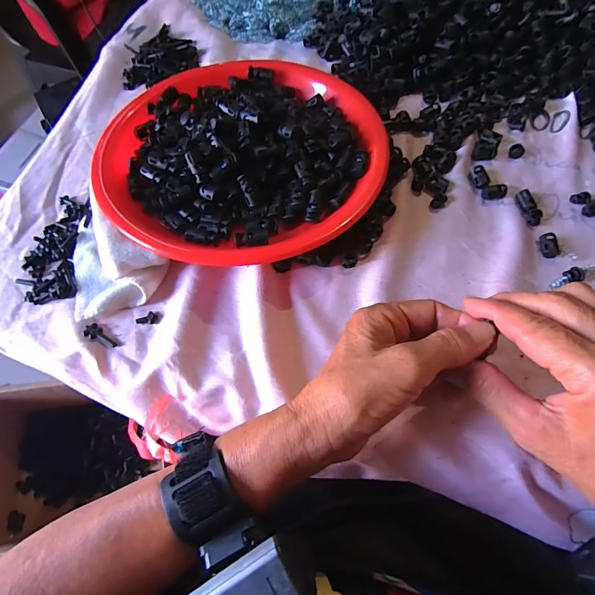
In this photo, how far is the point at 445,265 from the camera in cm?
31.2

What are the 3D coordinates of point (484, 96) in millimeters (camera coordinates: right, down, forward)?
(197, -211, 382)

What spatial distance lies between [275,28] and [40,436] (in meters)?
0.769

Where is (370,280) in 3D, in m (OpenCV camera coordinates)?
(0.061, -0.014, 0.304)

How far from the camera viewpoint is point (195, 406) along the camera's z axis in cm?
27.8

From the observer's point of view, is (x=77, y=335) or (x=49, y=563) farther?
(x=77, y=335)

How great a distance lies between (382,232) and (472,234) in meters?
0.080

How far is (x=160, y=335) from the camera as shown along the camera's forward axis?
292 millimetres

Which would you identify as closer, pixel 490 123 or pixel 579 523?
pixel 579 523

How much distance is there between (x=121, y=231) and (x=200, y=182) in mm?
75

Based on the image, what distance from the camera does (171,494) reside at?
191mm

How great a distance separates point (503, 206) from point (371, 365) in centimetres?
23.5

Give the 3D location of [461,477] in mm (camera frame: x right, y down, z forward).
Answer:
(110, 121, 244)

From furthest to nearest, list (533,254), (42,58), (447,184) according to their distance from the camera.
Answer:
1. (42,58)
2. (447,184)
3. (533,254)

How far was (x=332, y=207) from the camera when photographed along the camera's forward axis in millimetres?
309

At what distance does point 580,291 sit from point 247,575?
23.5cm

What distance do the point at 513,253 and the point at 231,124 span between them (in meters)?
0.266

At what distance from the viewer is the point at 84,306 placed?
29.9 centimetres

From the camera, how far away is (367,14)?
401 millimetres

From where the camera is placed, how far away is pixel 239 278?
0.311 m

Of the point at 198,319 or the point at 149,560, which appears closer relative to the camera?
the point at 149,560

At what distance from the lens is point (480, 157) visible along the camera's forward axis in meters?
0.350

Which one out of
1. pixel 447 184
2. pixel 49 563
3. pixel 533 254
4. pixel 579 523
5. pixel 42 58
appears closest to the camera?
pixel 49 563
